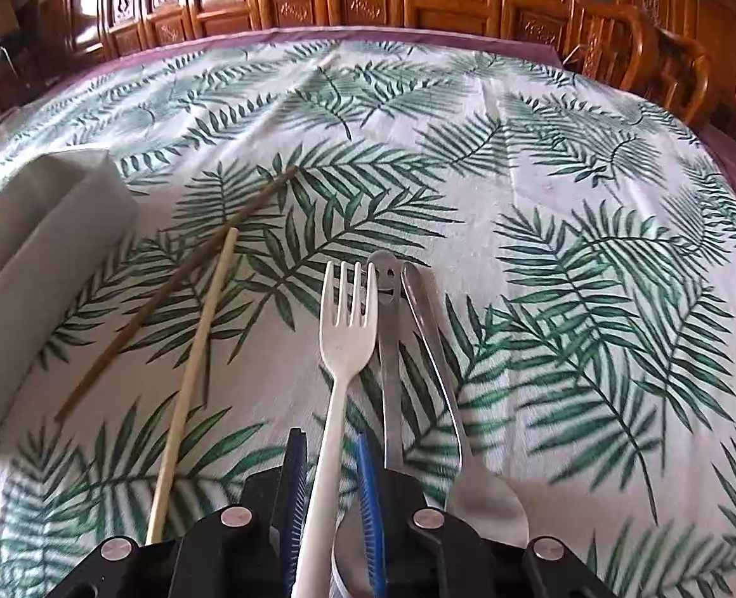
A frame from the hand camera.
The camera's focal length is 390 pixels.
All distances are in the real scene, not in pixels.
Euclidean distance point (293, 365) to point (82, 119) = 50.4 cm
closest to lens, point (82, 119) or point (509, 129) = Point (509, 129)
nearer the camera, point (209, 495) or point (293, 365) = Point (209, 495)
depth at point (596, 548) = 11.1 cm
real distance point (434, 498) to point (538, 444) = 4.9 cm
